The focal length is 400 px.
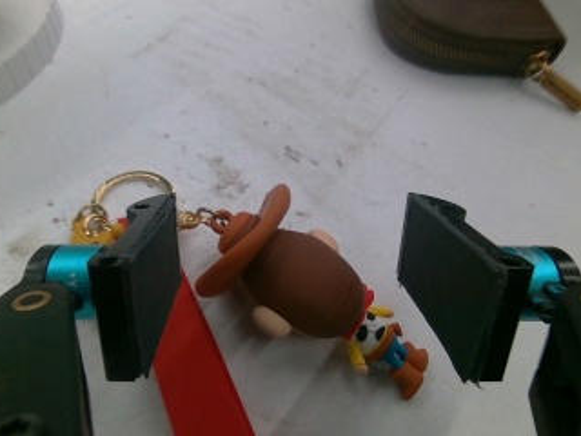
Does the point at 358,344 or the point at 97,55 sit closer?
the point at 358,344

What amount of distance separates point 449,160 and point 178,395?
14.5 cm

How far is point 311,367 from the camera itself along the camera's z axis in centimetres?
12.0

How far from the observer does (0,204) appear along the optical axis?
0.436 ft

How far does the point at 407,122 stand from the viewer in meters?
0.191

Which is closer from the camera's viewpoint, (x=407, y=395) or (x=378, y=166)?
(x=407, y=395)

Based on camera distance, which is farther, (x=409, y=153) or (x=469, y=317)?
(x=409, y=153)

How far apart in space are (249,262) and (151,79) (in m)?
0.128

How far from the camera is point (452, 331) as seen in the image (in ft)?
0.274

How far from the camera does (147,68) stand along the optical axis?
18.6cm

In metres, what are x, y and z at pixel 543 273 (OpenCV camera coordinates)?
(0.047, 0.010, 0.078)

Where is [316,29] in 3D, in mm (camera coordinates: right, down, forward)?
(14, -107, 226)

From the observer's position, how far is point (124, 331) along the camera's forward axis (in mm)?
70

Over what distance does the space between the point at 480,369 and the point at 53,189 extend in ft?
0.473

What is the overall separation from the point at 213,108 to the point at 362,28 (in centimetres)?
11.3

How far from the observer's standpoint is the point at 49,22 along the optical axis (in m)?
0.182

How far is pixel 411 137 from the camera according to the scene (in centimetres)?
18.5

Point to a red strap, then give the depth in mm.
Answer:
(193, 373), 111 mm

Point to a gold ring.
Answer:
(126, 177)
